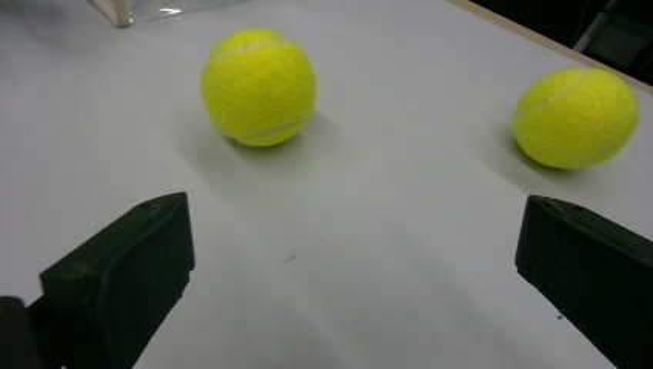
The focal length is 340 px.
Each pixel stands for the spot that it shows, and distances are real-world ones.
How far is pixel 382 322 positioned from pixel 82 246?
0.421 feet

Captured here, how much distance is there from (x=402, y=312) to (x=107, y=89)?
23.9 cm

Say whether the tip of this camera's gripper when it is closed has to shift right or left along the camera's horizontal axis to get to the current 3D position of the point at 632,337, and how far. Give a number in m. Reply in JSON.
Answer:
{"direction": "right", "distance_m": 0.048}

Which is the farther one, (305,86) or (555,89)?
(555,89)

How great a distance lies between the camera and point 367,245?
0.179m

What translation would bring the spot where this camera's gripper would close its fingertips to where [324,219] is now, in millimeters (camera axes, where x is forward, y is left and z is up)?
(74, 10, -13)

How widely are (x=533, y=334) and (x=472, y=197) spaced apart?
0.272 feet

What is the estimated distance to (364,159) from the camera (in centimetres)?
22.1

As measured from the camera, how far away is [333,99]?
10.20 inches

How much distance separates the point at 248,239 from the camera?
0.172 meters

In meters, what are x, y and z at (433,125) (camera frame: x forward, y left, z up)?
(0.255, -0.082, 0.045)

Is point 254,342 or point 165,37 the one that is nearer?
point 254,342

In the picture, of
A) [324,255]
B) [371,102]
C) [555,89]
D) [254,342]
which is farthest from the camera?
[371,102]

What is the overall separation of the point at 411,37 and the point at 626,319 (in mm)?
334

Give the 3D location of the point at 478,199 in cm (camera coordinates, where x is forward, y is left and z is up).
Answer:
(21.1, -9.6, -1.0)

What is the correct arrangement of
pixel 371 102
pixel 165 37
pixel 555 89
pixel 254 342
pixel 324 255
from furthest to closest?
pixel 165 37
pixel 371 102
pixel 555 89
pixel 324 255
pixel 254 342

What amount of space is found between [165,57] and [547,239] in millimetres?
284

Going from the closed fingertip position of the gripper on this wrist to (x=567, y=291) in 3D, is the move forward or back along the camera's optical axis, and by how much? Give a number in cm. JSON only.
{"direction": "back", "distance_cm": 3.8}

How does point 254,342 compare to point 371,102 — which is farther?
point 371,102

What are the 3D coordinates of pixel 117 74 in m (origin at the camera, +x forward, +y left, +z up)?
(0.245, 0.153, 0.081)

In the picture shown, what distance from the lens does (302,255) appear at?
17.0 cm

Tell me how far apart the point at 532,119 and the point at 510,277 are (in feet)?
0.343

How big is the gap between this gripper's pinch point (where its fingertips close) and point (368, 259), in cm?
7.1

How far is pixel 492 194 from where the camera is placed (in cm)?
21.6

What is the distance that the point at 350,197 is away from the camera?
19.9 cm

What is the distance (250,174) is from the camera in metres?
0.200

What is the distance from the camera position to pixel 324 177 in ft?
0.677
